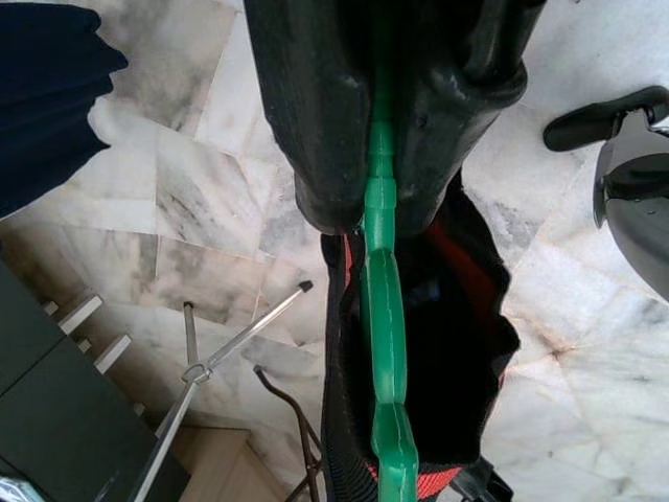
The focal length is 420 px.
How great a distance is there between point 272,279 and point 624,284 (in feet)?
2.798

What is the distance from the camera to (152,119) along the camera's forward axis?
970mm

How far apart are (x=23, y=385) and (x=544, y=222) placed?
1.334 meters

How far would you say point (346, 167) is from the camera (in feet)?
0.219

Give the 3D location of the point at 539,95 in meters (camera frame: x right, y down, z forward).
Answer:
(0.370, -0.294, 0.743)

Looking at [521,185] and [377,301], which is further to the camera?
[521,185]

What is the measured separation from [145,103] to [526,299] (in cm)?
100.2

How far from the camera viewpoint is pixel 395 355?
2.90 inches

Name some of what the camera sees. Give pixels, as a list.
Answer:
- green hanger (386, 313)

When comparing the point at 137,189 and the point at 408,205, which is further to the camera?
the point at 137,189

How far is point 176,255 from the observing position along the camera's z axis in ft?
3.974

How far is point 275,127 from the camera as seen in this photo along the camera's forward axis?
0.223 feet

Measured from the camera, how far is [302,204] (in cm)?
8.3

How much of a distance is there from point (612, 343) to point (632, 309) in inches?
4.57

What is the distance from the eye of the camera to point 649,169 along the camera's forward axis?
393 millimetres

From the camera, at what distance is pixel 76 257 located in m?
1.333

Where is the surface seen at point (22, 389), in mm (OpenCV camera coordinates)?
(-808, 337, 1080)

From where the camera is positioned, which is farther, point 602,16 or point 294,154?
point 602,16
